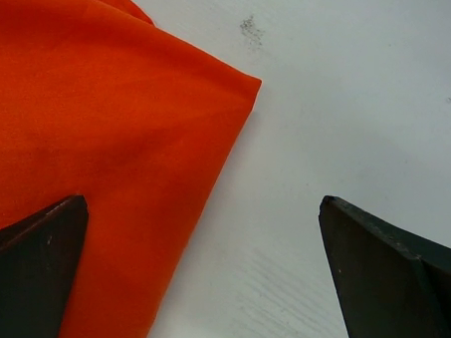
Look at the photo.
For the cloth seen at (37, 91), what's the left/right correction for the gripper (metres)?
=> Roughly 0.065 m left for the cloth seen at (37, 91).
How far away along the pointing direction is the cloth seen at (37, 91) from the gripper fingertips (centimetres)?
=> Estimated 3.6 cm.
